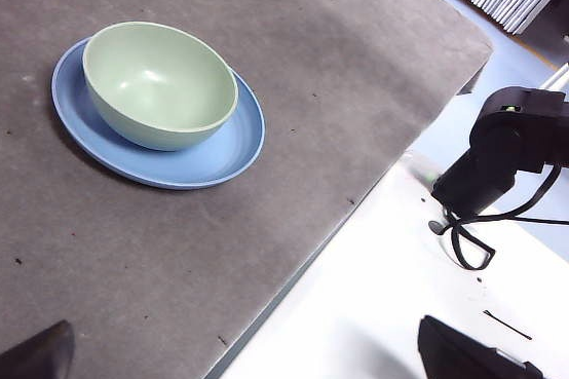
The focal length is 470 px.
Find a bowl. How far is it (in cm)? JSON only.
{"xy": [161, 87], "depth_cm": 47.1}
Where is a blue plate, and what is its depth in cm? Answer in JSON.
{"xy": [206, 164], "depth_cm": 44.9}
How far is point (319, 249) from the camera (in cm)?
45.4
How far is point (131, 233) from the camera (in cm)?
38.2
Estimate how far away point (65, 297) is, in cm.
33.3
